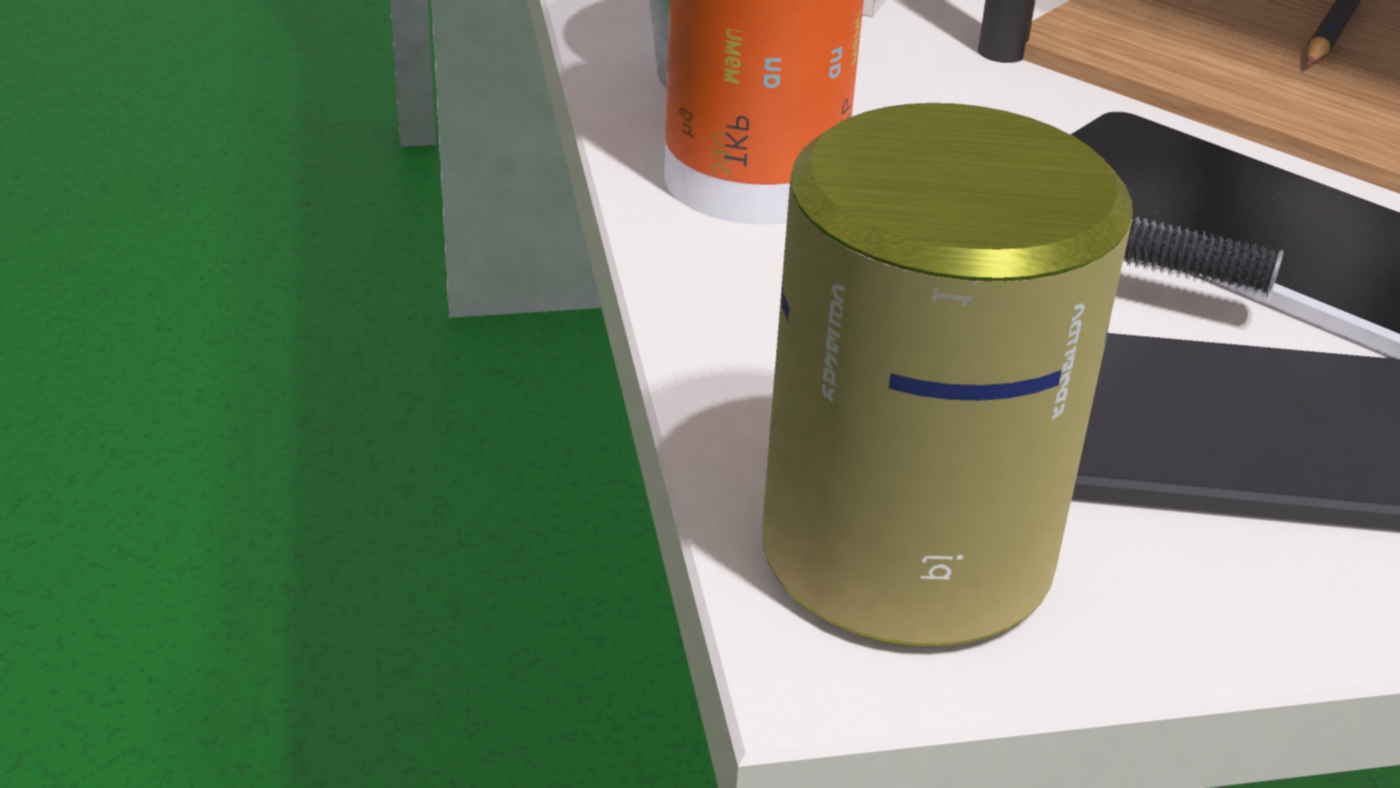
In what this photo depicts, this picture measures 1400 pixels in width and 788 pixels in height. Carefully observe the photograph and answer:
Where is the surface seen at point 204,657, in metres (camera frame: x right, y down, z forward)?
(-0.475, 0.253, 1.635)

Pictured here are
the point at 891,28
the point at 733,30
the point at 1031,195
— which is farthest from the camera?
the point at 891,28

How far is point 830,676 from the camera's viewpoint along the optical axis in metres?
0.397

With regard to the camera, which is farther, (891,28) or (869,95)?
(891,28)

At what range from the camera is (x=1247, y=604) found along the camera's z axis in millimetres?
423

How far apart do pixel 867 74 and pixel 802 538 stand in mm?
309

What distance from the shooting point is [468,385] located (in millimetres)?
2012

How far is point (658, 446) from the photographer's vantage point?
0.468m

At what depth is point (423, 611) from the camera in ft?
5.573

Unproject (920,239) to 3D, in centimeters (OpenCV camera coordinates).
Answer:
(4.5, -3.1, 34.4)

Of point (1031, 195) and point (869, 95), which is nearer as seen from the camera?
point (1031, 195)

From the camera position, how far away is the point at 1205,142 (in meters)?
0.609

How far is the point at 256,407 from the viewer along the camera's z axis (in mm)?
1961

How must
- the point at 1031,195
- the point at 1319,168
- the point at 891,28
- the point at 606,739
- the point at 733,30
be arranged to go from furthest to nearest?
the point at 606,739, the point at 891,28, the point at 1319,168, the point at 733,30, the point at 1031,195

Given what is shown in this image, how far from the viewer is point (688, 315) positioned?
51.9cm

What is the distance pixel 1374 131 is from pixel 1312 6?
11.5 cm

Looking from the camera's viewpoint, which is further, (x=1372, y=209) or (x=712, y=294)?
(x=1372, y=209)

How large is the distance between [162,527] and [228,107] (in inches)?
38.46

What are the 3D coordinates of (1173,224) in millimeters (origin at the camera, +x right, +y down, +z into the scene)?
(155, -56, 560)

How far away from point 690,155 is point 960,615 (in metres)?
0.219

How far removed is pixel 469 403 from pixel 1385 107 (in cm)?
144.7

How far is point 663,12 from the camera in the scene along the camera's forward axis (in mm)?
622

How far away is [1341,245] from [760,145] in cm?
19.1
